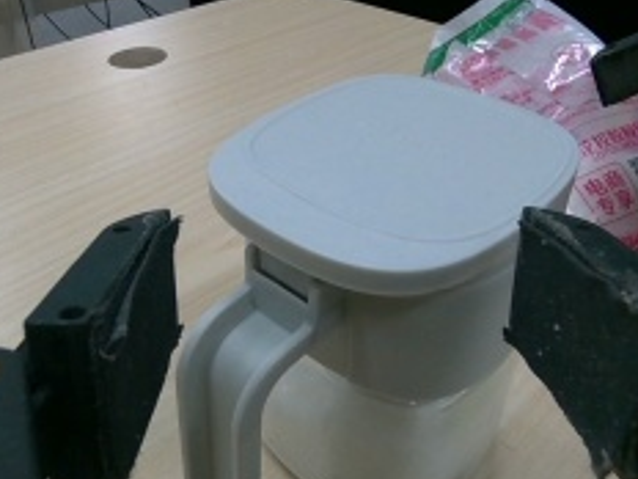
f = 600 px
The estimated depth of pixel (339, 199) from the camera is 5.0 inches.
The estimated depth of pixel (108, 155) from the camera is 14.3 inches.
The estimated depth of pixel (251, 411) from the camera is 5.0 inches.
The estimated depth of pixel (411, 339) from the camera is 5.1 inches.
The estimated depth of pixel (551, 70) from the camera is 13.4 inches.
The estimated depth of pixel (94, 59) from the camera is 19.3 inches.
